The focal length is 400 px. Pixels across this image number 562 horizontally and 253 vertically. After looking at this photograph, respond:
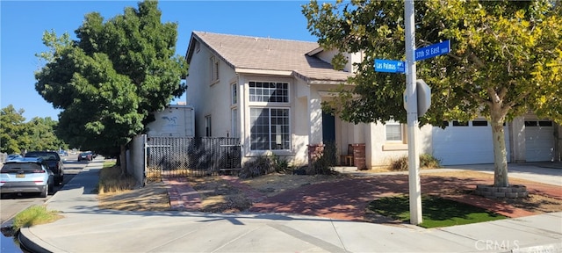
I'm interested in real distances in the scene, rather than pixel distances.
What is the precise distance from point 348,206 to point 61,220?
21.3 feet

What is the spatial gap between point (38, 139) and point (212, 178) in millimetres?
74733

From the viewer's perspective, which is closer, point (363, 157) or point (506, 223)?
point (506, 223)

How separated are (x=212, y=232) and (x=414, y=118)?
4276mm

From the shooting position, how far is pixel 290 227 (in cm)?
754

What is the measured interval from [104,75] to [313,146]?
27.5ft

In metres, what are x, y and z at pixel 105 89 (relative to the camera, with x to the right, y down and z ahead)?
(-6.58, -1.40, 14.96)

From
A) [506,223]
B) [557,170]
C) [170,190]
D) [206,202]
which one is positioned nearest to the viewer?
[506,223]

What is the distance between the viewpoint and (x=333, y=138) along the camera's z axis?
17.0 metres

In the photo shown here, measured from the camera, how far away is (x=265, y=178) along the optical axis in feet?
45.5

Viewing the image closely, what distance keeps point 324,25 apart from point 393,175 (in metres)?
6.42

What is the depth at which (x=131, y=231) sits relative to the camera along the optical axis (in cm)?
758

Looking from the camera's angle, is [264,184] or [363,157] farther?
[363,157]

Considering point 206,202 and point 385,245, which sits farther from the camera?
point 206,202

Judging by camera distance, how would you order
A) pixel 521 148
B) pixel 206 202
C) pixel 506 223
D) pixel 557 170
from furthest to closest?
pixel 521 148 → pixel 557 170 → pixel 206 202 → pixel 506 223

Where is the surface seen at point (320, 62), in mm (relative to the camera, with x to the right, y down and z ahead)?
(1842, -3000, 18781)

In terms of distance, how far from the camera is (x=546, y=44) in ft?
25.3

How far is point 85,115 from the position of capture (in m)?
15.8

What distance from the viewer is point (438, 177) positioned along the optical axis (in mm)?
12953

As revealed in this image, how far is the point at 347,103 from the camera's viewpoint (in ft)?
34.7

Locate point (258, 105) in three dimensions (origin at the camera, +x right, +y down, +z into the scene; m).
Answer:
(-0.92, -0.84, 16.30)

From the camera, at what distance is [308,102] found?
50.2ft

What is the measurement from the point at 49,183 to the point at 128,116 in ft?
14.6
